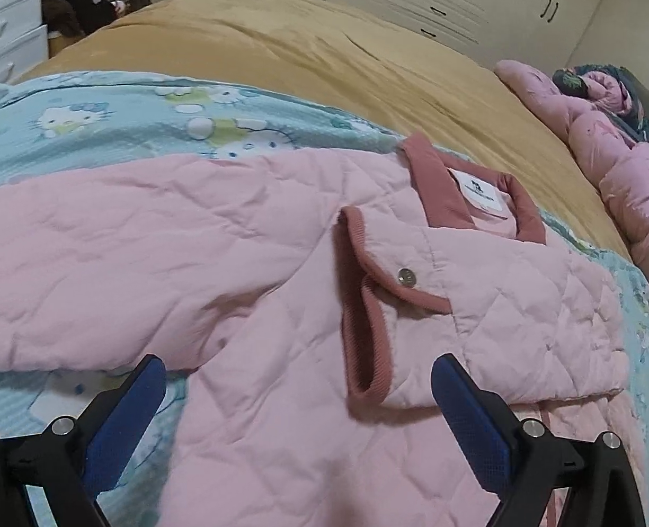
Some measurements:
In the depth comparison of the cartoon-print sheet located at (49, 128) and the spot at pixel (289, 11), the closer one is the cartoon-print sheet located at (49, 128).
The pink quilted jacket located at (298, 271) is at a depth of 223 mm.
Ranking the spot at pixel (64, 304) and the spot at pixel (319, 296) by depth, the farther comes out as the spot at pixel (319, 296).
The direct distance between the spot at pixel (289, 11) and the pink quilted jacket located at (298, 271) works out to 1040 mm.
